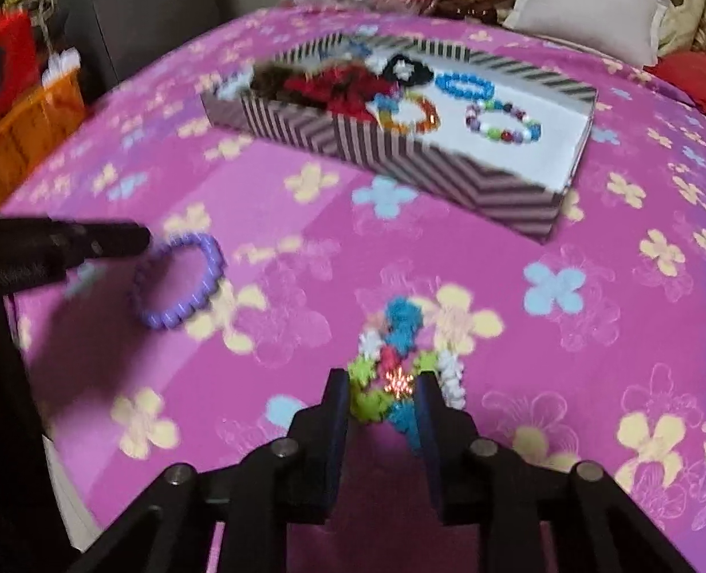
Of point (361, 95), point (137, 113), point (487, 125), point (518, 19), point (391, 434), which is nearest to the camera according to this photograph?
point (391, 434)

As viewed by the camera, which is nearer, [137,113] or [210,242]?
[210,242]

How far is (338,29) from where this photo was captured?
21.71 inches

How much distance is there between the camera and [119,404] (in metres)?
0.146

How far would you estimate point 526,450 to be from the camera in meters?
0.116

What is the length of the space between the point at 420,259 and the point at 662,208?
0.691 feet

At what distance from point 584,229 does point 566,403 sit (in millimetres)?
116

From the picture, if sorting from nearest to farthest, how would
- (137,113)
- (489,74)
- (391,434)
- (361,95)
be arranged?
(391,434)
(361,95)
(489,74)
(137,113)

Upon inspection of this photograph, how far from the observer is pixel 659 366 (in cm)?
12.3

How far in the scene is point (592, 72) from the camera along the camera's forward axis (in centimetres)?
35.9

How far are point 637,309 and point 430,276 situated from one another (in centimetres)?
12.0

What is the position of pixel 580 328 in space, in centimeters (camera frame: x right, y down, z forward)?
(11.1, 2.0, 14.4)

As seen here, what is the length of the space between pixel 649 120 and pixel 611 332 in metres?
0.362

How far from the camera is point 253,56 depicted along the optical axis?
0.485 metres

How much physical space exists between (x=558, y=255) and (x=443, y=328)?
3.34 inches

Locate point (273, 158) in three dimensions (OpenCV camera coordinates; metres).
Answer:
(-0.063, -0.100, 0.258)

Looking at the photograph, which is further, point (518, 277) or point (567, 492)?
point (518, 277)

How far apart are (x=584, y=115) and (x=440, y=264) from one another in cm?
26.7

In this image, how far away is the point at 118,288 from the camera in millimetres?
195

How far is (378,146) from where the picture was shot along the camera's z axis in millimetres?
205

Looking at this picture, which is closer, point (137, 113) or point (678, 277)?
point (678, 277)

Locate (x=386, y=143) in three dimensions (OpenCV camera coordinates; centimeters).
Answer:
(1.9, -8.6, 19.9)

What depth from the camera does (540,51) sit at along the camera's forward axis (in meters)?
0.378
